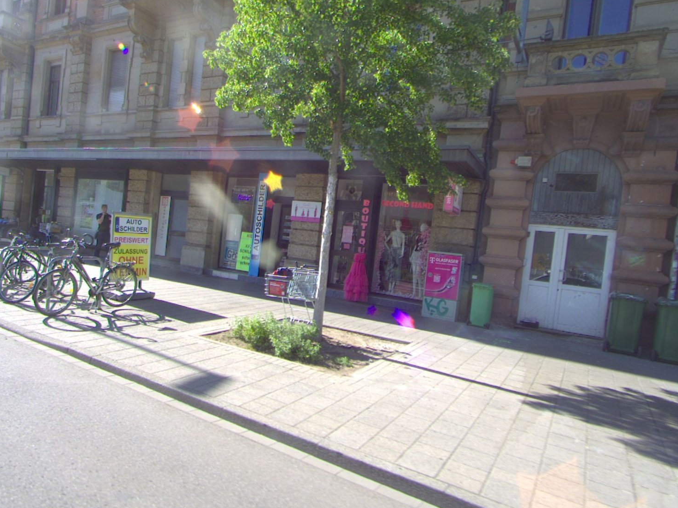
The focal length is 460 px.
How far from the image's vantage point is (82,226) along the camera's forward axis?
17.2m

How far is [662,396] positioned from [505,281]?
4142mm

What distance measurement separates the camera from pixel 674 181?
8.59m

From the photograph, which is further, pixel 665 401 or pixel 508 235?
pixel 508 235

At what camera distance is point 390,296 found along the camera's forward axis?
11580 mm

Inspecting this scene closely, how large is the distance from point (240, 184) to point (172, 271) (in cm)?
388

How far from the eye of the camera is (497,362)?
21.9 feet

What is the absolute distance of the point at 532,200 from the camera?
9.91 m

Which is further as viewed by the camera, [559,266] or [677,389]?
[559,266]

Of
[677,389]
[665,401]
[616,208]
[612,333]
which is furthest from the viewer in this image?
[616,208]

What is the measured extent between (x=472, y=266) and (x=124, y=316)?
715 cm

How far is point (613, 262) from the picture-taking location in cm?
928

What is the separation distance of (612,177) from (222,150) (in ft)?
28.6

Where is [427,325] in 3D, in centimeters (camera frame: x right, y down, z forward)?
(176, 138, 919)

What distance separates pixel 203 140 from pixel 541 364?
1141cm

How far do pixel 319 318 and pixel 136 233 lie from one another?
4.42m

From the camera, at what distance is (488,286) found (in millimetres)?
9507

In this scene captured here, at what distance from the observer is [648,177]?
874 centimetres

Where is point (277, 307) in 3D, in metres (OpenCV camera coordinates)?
(-1.28, 1.07, 9.48)

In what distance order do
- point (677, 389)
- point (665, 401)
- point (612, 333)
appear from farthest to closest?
point (612, 333) > point (677, 389) > point (665, 401)

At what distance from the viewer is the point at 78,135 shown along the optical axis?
668 inches

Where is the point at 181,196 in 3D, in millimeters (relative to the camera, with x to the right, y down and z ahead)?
(-5335, -1858, 15257)

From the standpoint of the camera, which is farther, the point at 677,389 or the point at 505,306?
the point at 505,306
